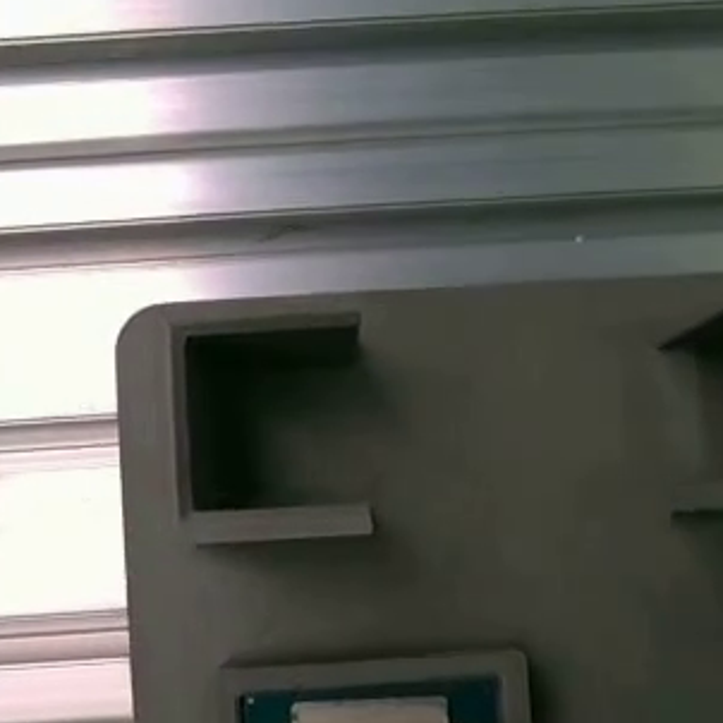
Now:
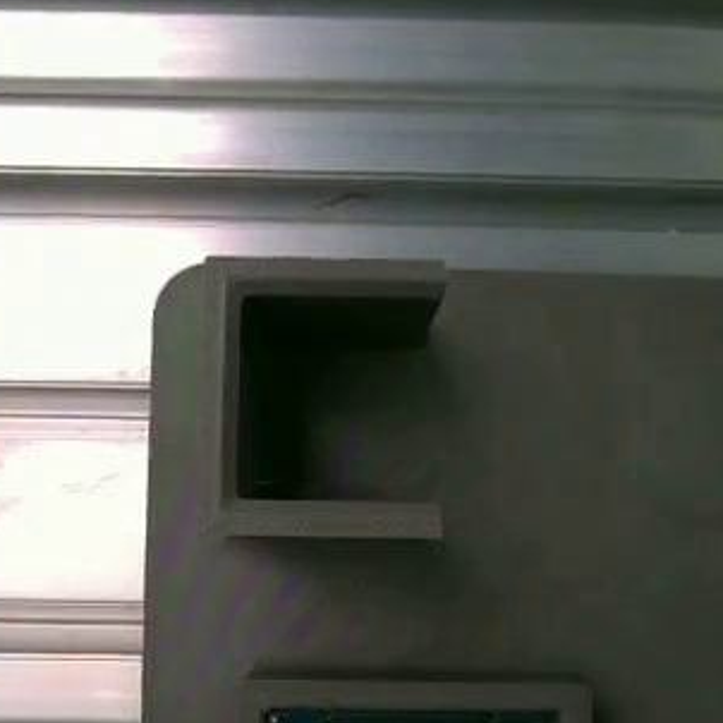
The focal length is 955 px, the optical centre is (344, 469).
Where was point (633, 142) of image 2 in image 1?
[534, 163]
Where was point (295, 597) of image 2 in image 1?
[261, 594]
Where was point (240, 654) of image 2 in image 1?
[217, 648]
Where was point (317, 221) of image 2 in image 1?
[256, 256]
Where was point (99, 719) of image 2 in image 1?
[96, 716]
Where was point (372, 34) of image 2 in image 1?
[292, 84]
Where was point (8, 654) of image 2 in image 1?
[10, 666]
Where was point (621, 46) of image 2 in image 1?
[516, 77]
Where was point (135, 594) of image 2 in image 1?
[119, 603]
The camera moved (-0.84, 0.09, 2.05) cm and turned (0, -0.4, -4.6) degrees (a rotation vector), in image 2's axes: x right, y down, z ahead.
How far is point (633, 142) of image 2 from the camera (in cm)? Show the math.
In image 1: (534, 163)
Lens distortion: small
Corrected for the turn = (534, 163) rotated by (0, 0.4, 4.6) degrees = (565, 179)
Disparity in x = 565 − 633 = -68 px
Pixels from centre = 565 − 344 = 221 px
Depth = (focal length × move right − pixels from centre × move ahead) / disparity = (955 × (-0.84) − 221 × 2.05) / (-68) = (-802.2 − 453.05) / (-68) = -1255.25 / (-68) = 18.5 cm
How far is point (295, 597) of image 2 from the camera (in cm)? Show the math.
In image 1: (261, 594)
Lens distortion: small
Corrected for the turn = (261, 594) rotated by (0, 0.4, 4.6) degrees = (258, 587)
Disparity in x = 258 − 295 = -37 px
Pixels from centre = 258 − 344 = -86 px
Depth = (focal length × move right − pixels from centre × move ahead) / disparity = (955 × (-0.84) − (-86) × 2.05) / (-37) = (-802.2 − (-176.3)) / (-37) = -625.9 / (-37) = 16.9 cm
